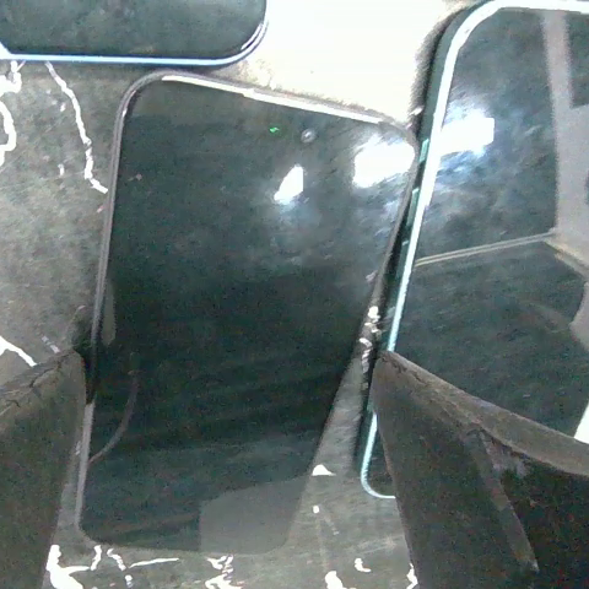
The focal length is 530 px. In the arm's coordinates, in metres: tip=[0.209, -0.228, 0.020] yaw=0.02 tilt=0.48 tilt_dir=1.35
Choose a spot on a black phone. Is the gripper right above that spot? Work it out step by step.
Black phone: pixel (576, 91)
Where the gripper would land: (227, 362)
Error right in the image ≈ 0.084 m
Error up in the image ≈ 0.072 m
Image right, in the arm's axes = (cos(yaw), sin(yaw)) = (cos(0.02), sin(0.02)) = (1.000, 0.020)
Image up, in the arm's axes = (-sin(yaw), cos(yaw)) = (-0.020, 1.000)
Move = error right · image right + error up · image up = 0.084 · (1.000, 0.020) + 0.072 · (-0.020, 1.000) = (0.083, 0.074) m
New position = tip + move = (0.209, -0.228) + (0.083, 0.074) = (0.292, -0.154) m
Length of the move = √(0.083² + 0.074²) = 0.111 m
Lined up (within 0.02 m)? 0.111 ≥ 0.02, so no
